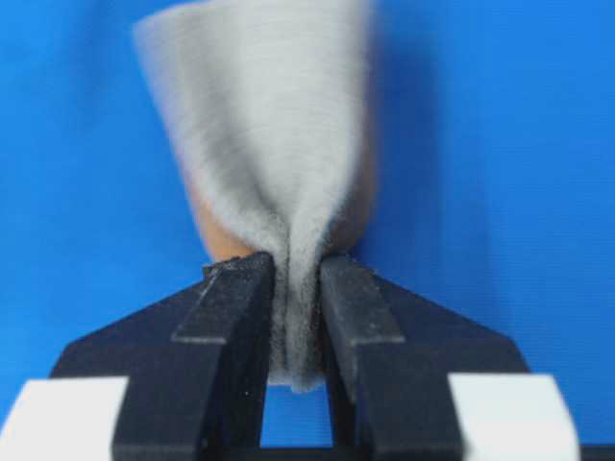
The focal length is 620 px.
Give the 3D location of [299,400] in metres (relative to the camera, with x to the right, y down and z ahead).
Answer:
(-0.001, 0.045, 0.174)

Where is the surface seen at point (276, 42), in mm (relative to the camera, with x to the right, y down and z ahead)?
(-7, -50, 158)

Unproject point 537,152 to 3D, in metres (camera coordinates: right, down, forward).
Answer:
(0.069, -0.026, 0.185)

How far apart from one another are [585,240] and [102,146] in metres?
0.145

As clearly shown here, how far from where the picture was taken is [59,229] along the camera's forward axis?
185 millimetres

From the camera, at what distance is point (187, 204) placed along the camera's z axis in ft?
0.598

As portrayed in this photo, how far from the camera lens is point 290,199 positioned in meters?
0.154

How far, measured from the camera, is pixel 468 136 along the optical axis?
7.35 inches

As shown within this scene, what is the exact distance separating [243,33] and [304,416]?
104 millimetres

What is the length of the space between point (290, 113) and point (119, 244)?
67 millimetres

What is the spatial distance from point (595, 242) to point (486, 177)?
0.036m

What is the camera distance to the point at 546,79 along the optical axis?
18.6 cm

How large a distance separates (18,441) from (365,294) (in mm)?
59

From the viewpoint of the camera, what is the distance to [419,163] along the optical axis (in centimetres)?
18.5

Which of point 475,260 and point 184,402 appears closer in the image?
point 184,402

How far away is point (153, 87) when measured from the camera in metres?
0.180

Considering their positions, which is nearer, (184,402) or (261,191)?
(184,402)

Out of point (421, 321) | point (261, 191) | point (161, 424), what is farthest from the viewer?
point (261, 191)

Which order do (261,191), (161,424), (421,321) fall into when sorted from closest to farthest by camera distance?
(161,424), (421,321), (261,191)

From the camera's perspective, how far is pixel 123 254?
184 mm

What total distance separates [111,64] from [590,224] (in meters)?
0.149

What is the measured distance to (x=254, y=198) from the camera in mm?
155
